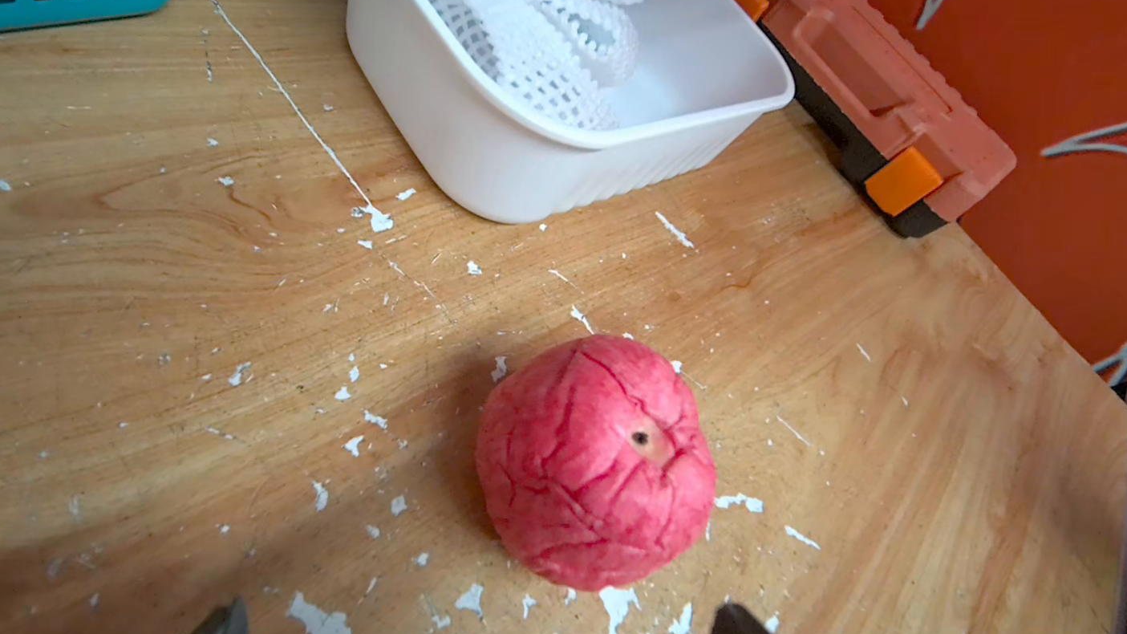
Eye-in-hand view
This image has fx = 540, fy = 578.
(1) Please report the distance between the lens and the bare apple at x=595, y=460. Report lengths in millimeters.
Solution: Roughly 138 millimeters
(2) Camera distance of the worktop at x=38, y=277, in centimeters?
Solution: Roughly 16.0 centimeters
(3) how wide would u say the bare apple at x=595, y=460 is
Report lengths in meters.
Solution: Roughly 0.065 meters
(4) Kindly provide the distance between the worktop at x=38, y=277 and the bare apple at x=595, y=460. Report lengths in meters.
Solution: Roughly 0.168 meters
